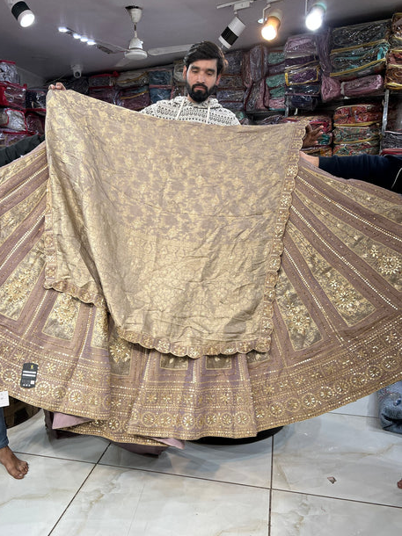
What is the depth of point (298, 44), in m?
4.105
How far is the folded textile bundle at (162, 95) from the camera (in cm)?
505.5
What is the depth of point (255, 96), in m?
4.523
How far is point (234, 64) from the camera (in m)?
4.656
